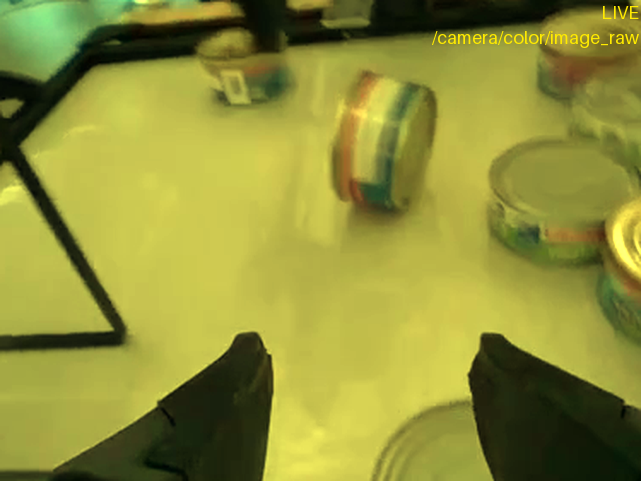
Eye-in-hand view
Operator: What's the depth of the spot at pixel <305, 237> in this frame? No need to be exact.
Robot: around 38cm
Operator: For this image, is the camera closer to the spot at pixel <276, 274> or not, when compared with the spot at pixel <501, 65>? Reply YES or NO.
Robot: YES
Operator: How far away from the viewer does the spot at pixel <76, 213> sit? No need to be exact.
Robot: around 44cm
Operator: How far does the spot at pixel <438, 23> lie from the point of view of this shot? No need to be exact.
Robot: around 60cm
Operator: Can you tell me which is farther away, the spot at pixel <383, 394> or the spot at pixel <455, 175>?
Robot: the spot at pixel <455, 175>
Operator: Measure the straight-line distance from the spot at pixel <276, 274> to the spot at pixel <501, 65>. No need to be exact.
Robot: around 32cm
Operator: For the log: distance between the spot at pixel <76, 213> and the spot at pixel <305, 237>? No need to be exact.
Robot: around 19cm
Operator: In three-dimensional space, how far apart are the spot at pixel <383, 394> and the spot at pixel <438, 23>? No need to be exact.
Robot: around 45cm
